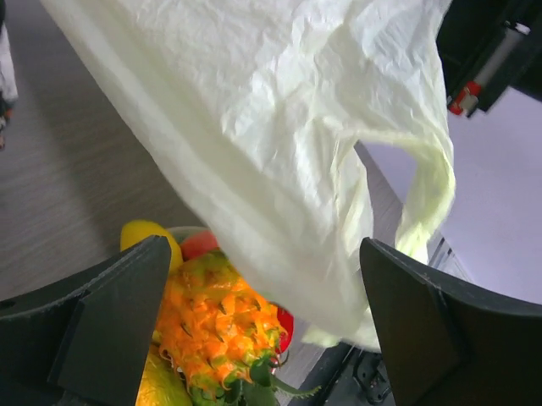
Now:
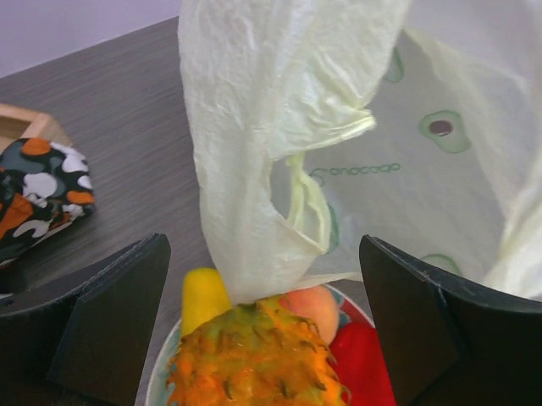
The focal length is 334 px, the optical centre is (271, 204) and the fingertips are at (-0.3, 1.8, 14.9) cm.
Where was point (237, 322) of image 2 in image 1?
[215, 264]
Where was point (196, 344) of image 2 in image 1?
[187, 281]
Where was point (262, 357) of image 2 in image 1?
[238, 287]
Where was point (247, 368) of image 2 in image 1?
[230, 294]
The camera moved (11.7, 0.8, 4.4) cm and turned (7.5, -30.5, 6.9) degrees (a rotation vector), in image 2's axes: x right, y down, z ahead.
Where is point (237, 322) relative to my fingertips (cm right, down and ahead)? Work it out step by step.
Match in image 1: (215, 264)
Lens distortion: small
With the camera's turn undone = (215, 264) rotated by (-7.5, 30.5, -6.9) degrees = (412, 312)
Disparity in x = 412 - 237 = 175 px
Pixels from centre = 412 - 271 = 141 px
Depth = (focal length * move right - pixels from centre * move ahead) / disparity = (334 * 11.7 - 141 * 4.4) / 175 = (3907.8 - 620.4) / 175 = 3287.4 / 175 = 18.8 cm
Right of the camera = (x - centre x) * depth / focal length = (237 - 271) * 18.8 / 334 = -1.9 cm
Down from the camera = (y - centre y) * depth / focal length = (322 - 204) * 18.8 / 334 = 6.6 cm
From the fingertips = (right, down, depth) - fingertips = (-1.9, 6.6, 18.8) - (-0.3, 1.8, 14.9) = (-1.6, 4.8, 3.9) cm
Between the fingers? no
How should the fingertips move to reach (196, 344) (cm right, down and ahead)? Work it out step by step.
Match in image 1: (187, 281)
Lens distortion: small
With the camera's turn undone = (187, 281) rotated by (-7.5, 30.5, -6.9) degrees = (383, 331)
Disparity in x = 383 - 196 = 187 px
Pixels from centre = 383 - 271 = 112 px
Depth = (focal length * move right - pixels from centre * move ahead) / disparity = (334 * 11.7 - 112 * 4.4) / 187 = (3907.8 - 492.8) / 187 = 3415 / 187 = 18.3 cm
Right of the camera = (x - centre x) * depth / focal length = (196 - 271) * 18.3 / 334 = -4.1 cm
Down from the camera = (y - centre y) * depth / focal length = (344 - 204) * 18.3 / 334 = 7.7 cm
From the fingertips = (right, down, depth) - fingertips = (-4.1, 7.7, 18.3) - (-0.3, 1.8, 14.9) = (-3.8, 5.9, 3.4) cm
Between the fingers? no
